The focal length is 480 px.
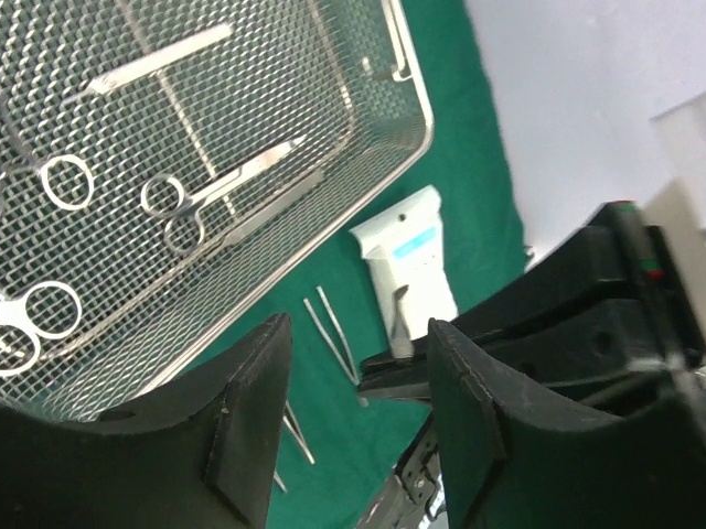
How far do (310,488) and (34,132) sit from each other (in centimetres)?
33.8

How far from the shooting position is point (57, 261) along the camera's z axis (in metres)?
0.26

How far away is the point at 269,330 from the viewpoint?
125mm

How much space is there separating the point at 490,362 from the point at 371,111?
35.6 centimetres

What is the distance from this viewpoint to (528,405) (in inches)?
3.02

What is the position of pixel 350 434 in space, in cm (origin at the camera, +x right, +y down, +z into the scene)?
(-0.2, 16.1, 45.0)

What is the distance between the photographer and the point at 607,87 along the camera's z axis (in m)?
0.54

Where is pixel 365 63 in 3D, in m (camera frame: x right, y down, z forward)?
(0.011, -0.165, 0.391)

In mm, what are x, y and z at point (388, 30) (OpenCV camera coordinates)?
(27, -177, 359)

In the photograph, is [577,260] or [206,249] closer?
[577,260]

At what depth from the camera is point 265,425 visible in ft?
0.36

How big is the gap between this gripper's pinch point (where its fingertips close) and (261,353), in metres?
0.05

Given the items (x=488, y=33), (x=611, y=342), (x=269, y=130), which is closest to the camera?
(x=611, y=342)

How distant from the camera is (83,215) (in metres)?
0.27

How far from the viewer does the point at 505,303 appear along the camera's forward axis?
18.5cm

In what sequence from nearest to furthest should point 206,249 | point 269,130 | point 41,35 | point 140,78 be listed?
point 41,35 → point 140,78 → point 206,249 → point 269,130

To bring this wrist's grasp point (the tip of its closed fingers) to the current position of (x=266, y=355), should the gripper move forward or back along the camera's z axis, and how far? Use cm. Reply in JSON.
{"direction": "back", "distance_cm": 4.0}

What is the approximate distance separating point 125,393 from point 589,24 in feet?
1.87

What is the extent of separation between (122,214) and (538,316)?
23.6cm

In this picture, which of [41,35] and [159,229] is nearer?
[41,35]

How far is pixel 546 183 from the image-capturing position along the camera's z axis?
0.66m

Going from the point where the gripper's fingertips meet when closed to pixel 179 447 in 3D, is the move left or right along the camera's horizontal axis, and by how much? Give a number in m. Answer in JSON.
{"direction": "left", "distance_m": 0.023}

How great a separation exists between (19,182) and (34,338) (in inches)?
3.16

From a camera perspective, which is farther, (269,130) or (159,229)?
(269,130)

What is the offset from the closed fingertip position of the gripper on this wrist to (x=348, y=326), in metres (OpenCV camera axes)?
(-0.006, 0.039, 0.290)

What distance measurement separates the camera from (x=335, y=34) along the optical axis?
39.7 centimetres

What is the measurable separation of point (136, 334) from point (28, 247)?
0.07 metres
